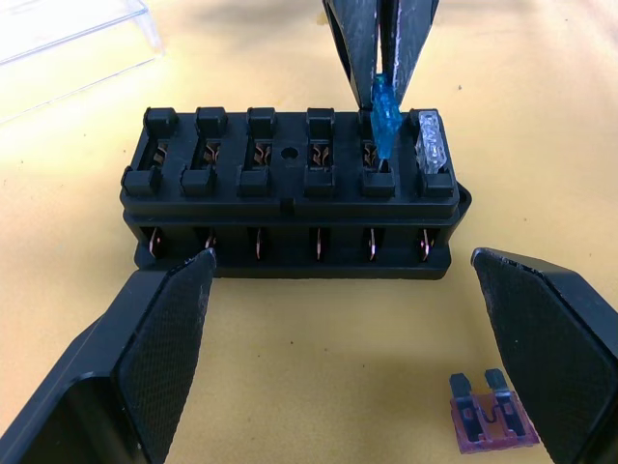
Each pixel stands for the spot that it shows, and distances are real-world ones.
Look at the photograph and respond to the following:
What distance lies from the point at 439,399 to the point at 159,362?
6.9cm

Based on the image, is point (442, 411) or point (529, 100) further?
point (529, 100)

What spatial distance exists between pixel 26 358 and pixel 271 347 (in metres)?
0.067

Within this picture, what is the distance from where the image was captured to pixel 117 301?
0.219 ft

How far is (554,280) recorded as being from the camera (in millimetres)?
70

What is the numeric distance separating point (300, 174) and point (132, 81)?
4.52 inches

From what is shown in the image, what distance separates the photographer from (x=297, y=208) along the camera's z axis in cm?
9.8

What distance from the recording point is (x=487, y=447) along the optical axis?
8.5cm

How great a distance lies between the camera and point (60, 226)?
0.416 ft

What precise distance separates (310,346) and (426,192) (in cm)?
5.1

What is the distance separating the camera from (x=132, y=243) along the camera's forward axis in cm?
12.4

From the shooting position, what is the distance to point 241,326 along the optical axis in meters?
0.108

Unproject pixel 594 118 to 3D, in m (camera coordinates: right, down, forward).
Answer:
(0.111, -0.044, 0.147)

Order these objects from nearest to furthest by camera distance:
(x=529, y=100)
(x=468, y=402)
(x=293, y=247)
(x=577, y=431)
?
(x=577, y=431)
(x=468, y=402)
(x=293, y=247)
(x=529, y=100)

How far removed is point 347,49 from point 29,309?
114 mm

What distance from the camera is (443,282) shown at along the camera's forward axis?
113mm

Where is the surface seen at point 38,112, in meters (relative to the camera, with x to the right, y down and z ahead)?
(-0.115, -0.050, 0.160)

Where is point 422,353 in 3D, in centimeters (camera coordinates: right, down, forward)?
(3.0, 3.3, 10.2)

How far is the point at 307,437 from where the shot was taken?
9.2 centimetres

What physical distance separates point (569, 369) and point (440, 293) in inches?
1.90

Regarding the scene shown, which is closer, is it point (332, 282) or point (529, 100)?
point (332, 282)

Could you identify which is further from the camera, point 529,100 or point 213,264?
point 529,100

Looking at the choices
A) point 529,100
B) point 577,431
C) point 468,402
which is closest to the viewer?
point 577,431
